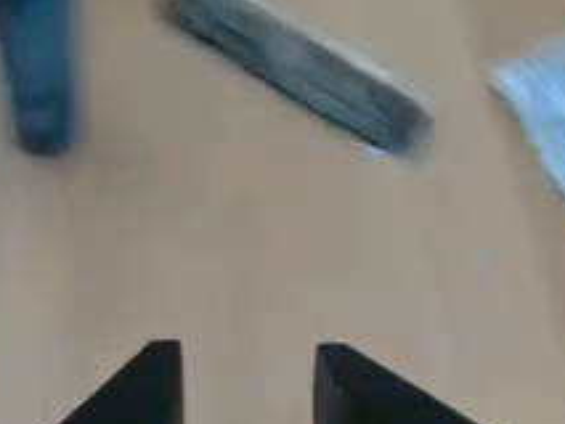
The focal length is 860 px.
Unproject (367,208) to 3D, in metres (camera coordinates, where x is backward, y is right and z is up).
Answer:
(-0.355, 0.033, 0.001)

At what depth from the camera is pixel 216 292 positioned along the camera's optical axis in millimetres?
327

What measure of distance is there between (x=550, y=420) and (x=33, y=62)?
0.228 meters

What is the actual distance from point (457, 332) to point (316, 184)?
0.261 feet

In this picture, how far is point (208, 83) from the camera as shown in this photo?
365 millimetres

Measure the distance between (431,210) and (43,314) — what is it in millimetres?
160

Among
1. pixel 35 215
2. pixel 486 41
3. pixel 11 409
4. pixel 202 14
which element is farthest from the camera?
pixel 486 41

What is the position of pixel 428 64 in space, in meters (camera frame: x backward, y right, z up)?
(-0.391, 0.062, 0.064)

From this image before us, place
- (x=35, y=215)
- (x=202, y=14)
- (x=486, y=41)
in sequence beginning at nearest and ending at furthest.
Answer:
(x=35, y=215)
(x=202, y=14)
(x=486, y=41)

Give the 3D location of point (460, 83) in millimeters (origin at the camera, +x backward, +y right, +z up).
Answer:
(-390, 76, 56)

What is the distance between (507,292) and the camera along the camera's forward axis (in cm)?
35.1

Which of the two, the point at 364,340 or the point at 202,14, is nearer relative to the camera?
the point at 364,340

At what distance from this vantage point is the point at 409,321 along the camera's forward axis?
338mm

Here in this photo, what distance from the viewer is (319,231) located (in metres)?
0.346

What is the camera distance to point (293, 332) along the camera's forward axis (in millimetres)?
327

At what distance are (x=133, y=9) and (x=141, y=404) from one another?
1.031 ft

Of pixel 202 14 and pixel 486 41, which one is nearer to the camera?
pixel 202 14

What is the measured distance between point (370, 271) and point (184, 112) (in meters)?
0.100

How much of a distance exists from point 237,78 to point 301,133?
3.7cm

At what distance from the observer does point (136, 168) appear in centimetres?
34.2

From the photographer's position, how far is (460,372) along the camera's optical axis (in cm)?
33.3

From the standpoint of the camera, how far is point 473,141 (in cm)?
37.8

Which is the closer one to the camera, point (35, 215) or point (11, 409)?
point (11, 409)
